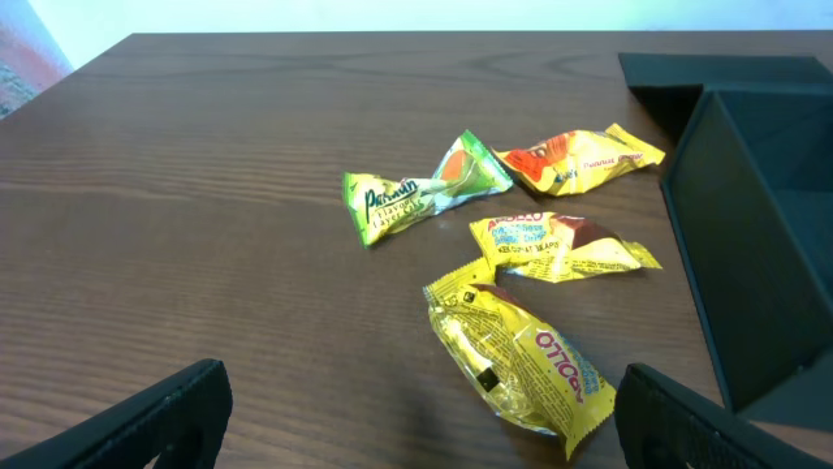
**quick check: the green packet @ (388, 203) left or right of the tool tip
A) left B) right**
A)

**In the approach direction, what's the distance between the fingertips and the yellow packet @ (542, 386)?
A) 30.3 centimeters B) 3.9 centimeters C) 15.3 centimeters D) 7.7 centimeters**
D)

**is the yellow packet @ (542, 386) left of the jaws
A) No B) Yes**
A)

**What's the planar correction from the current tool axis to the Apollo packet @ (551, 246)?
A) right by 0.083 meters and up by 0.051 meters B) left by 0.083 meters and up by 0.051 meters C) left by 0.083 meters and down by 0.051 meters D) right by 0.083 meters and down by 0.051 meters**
D)

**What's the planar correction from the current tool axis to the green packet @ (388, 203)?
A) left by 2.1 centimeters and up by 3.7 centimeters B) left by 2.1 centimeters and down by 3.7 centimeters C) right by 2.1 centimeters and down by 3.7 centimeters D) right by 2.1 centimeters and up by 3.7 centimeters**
B)

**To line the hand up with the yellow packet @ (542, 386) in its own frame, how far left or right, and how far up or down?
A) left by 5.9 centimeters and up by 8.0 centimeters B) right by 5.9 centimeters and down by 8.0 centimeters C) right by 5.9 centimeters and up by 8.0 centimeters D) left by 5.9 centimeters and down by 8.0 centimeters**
B)

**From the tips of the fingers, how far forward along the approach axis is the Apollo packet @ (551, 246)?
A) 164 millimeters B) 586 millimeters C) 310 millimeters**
A)

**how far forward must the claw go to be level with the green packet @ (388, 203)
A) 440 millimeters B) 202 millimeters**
B)

